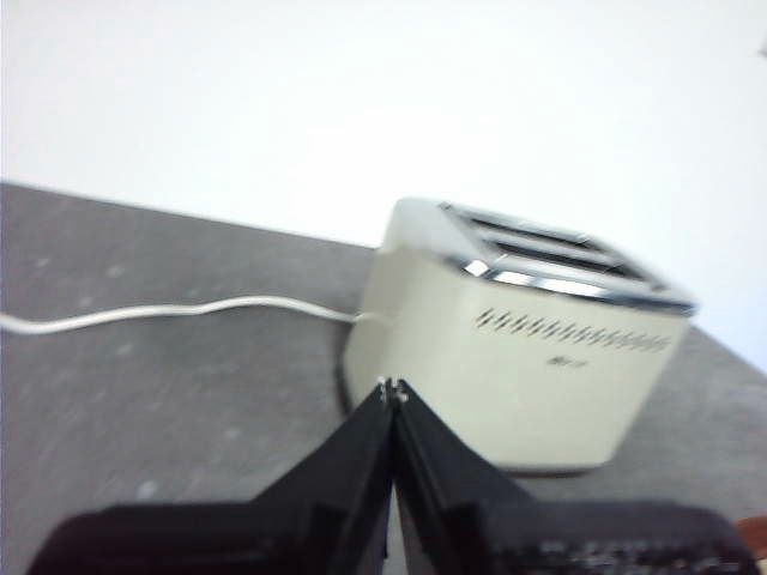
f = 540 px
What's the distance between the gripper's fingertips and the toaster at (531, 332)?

I'd put it at 25.9cm.

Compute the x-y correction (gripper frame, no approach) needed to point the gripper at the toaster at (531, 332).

Move the gripper 9.5cm to the right and 8.7cm down.

